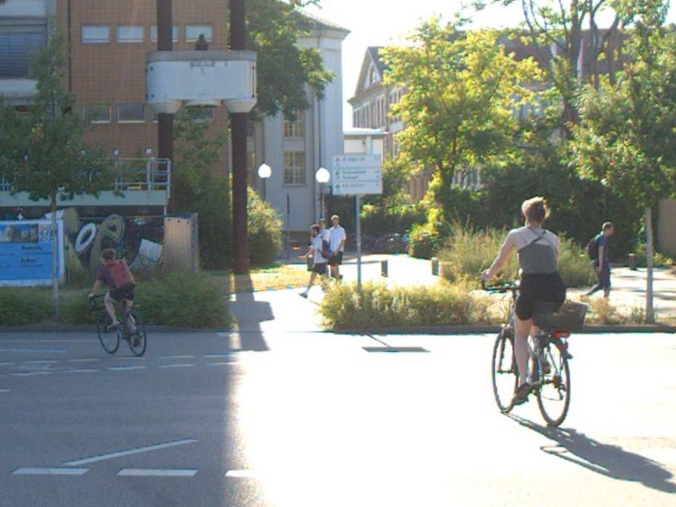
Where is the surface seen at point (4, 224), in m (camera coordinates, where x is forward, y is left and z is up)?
(39.52, 9.20, 0.74)

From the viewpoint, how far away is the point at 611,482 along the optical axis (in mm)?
8837

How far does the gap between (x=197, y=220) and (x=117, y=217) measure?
351cm

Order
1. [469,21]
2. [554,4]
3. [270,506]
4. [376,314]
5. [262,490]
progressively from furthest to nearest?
[554,4] → [469,21] → [376,314] → [262,490] → [270,506]

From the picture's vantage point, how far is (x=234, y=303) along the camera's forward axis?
114 ft

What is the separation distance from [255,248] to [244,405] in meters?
40.3

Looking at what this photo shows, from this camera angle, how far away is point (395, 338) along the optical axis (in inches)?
1024

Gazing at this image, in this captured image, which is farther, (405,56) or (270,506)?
(405,56)

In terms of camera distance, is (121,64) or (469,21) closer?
(469,21)

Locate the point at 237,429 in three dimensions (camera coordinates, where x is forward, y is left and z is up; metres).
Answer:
(11.44, 0.79, -1.32)

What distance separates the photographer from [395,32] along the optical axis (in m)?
68.1

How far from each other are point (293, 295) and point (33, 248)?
784cm

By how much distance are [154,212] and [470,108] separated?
28.1m

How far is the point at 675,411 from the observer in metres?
12.7

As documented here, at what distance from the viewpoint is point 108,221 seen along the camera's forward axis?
40.7 m

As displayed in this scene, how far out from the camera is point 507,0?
5901cm

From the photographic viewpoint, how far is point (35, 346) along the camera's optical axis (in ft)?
78.7

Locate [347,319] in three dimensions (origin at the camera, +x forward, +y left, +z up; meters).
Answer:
(29.20, -0.17, -1.24)

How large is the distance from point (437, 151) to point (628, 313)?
38.8 metres

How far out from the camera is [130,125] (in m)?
67.8

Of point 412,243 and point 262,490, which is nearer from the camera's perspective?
point 262,490

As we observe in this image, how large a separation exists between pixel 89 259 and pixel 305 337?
15479mm

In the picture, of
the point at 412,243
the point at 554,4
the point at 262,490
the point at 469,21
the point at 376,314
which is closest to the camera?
the point at 262,490
